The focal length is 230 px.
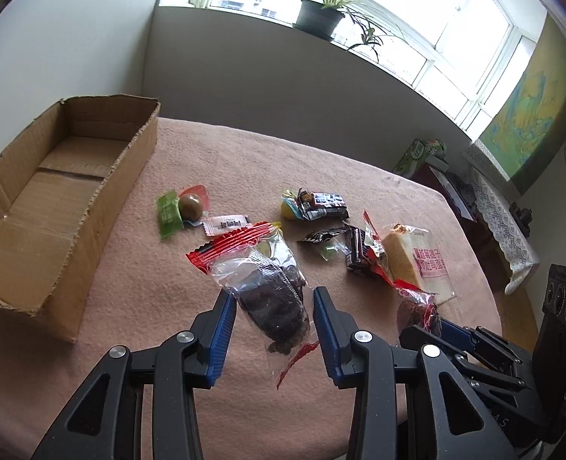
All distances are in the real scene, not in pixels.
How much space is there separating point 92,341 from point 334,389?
7.50 inches

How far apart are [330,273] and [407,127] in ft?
2.979

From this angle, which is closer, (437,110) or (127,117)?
(127,117)

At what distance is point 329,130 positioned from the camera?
81.7 cm

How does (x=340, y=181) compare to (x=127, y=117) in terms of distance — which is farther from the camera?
(x=340, y=181)

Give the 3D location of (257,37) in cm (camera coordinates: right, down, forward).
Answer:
(-6.9, -56.7, 51.2)

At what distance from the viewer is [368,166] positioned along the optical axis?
42.7cm

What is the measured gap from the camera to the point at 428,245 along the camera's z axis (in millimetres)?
262

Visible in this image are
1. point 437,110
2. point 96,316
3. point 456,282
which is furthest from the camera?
point 437,110

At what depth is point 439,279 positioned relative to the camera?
0.782ft

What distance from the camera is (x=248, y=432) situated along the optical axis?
114 millimetres

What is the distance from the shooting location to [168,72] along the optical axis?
0.539 m

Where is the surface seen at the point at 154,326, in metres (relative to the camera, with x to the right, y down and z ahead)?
(-0.092, 0.070, 0.140)

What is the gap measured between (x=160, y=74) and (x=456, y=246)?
2.998 feet

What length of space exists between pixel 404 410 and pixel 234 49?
0.844 metres

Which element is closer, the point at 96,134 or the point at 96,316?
the point at 96,316

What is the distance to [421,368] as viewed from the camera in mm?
57

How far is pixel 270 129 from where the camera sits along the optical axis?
2.554ft

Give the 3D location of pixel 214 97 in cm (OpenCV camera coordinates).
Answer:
(-21.6, -42.9, 64.9)

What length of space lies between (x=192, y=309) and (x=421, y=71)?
1993 mm

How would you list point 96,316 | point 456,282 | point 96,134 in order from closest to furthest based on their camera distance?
1. point 96,316
2. point 96,134
3. point 456,282

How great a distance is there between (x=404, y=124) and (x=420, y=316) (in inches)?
36.96

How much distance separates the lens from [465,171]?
40.76 inches
